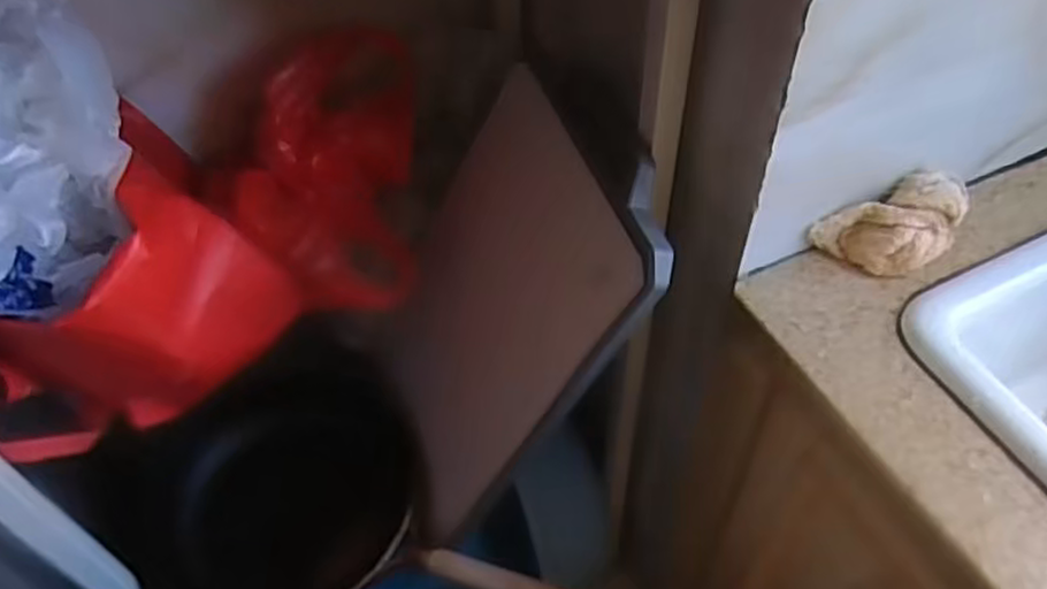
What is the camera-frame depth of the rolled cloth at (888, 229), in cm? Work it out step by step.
Edges: (824, 251), (963, 182)
Actual size across the view ~ 12.9 cm
Size in the image = sqrt((963 - 824)**2 + (251 - 182)**2) = 155 px
Focal length ~ 810 px
Depth = focal length * actual size / size in the image = 810 * 12.9 / 155 = 67.4 cm
